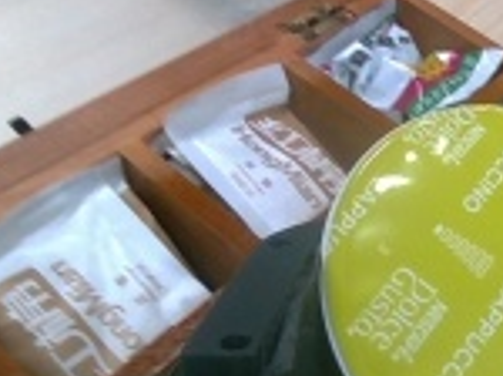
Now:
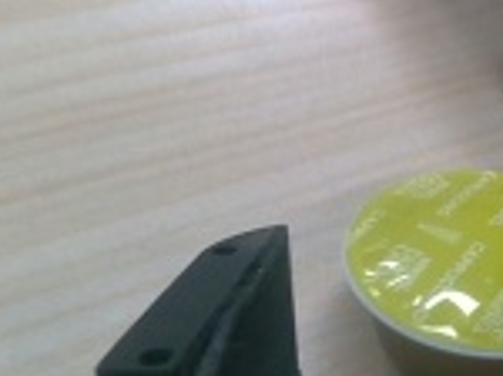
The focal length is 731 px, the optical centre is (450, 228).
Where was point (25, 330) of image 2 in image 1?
out of view
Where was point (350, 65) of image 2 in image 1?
out of view
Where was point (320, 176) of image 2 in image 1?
out of view
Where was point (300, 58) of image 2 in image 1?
out of view
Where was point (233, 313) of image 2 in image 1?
on the gripper
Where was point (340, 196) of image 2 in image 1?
out of view
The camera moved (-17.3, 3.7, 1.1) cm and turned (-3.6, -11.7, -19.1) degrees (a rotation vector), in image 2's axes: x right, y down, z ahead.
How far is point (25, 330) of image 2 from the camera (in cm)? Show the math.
Match in image 1: out of view, so can't triangulate
Depth ≈ 14.2 cm
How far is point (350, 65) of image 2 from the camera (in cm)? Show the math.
Match in image 1: out of view, so can't triangulate
Depth ≈ 19.5 cm
